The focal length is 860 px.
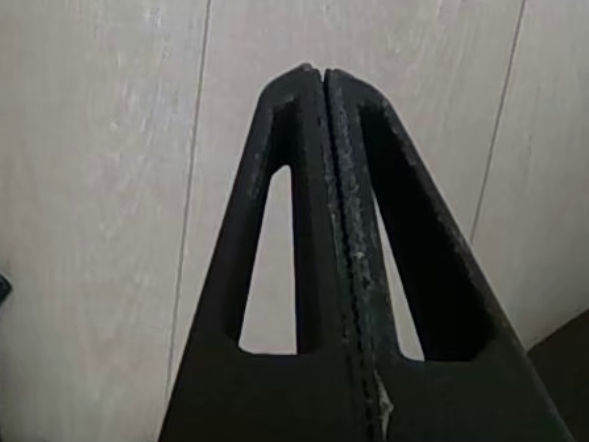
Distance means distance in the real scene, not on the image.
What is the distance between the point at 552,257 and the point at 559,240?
1.4 centimetres

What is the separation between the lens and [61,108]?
56.0 cm

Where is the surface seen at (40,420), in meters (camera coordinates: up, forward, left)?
(-0.159, 0.696, 0.207)

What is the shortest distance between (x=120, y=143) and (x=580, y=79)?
300 millimetres

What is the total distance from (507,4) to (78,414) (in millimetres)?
451

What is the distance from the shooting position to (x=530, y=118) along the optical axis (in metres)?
0.549

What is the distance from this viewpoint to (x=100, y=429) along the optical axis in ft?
2.279

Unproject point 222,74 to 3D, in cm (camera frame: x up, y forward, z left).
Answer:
(9.5, 54.4, 4.8)

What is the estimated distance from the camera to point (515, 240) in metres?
0.589

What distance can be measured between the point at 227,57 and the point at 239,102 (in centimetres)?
3.1

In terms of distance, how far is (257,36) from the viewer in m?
0.532

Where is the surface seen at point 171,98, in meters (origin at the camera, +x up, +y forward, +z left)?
(0.081, 0.553, 0.082)

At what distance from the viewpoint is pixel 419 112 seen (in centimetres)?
55.3

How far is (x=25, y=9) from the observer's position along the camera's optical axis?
0.534 meters

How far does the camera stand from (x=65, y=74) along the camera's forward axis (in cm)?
54.8

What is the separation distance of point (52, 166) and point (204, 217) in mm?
113

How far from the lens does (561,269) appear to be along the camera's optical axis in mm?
597
